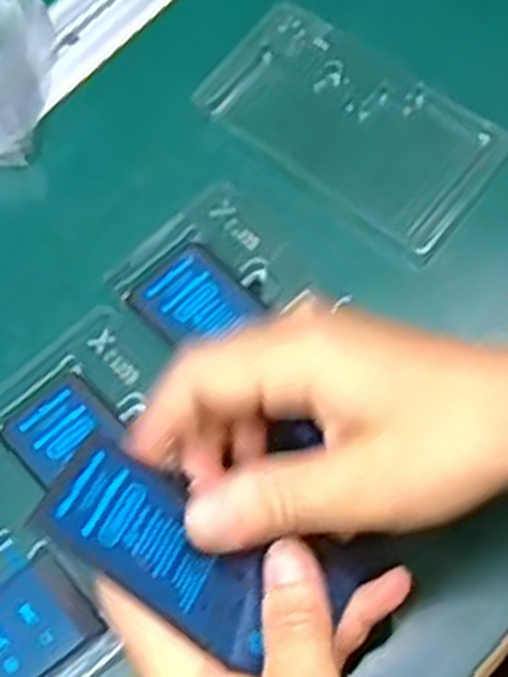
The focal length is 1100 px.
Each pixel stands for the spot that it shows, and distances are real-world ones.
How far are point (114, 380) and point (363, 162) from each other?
0.15m

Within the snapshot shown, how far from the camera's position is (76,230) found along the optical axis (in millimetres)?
474

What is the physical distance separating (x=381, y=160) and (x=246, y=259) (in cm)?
7.9

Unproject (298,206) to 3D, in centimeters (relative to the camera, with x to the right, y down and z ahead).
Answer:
(1.9, -5.6, 46.9)

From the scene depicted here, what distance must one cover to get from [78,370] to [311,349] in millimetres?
140

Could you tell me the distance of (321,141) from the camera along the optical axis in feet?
1.59

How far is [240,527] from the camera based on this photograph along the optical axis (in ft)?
1.07

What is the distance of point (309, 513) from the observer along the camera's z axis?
32.6cm

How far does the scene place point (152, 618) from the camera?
1.080 feet

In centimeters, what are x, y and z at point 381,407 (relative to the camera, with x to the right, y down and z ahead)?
(3.8, 2.1, 32.6)

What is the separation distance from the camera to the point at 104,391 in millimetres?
436

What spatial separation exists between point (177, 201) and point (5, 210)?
80mm

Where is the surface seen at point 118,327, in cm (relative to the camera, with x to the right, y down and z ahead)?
(-5.5, -0.4, 44.5)

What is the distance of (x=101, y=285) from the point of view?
1.487ft

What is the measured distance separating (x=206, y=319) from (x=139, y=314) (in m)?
0.03

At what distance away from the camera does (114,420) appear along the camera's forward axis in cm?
43.1

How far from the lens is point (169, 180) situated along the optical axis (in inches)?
18.82
